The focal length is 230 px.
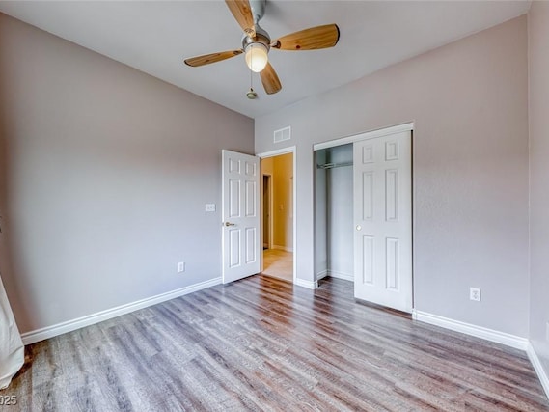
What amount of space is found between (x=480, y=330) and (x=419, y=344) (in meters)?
0.62

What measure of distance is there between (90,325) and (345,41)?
12.5ft

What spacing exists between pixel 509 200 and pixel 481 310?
40.0 inches

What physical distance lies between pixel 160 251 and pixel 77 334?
3.55ft

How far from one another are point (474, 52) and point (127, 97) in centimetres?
358

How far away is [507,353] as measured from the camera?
1941 mm

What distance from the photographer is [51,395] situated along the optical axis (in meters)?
1.52

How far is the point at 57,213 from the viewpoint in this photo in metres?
2.19

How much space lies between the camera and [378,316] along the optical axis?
257cm

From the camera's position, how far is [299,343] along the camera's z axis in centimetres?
210

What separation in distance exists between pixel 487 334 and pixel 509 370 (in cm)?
40

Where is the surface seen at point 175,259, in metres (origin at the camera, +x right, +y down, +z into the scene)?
(-1.34, 0.71, 3.09)

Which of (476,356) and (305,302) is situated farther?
(305,302)

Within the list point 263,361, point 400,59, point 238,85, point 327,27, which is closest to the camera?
point 327,27

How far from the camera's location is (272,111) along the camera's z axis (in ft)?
12.6

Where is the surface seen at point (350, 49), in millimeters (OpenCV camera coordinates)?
(764, -1578, 2353)

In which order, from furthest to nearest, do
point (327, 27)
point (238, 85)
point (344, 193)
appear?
point (344, 193), point (238, 85), point (327, 27)

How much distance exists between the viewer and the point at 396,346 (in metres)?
2.05

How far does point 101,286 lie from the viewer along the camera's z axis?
8.10 ft

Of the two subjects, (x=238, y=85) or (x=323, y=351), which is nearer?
(x=323, y=351)

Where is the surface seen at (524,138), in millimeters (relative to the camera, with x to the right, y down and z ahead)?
(2062, -558, 1952)

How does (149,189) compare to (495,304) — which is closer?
(495,304)

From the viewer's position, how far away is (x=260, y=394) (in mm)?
1544
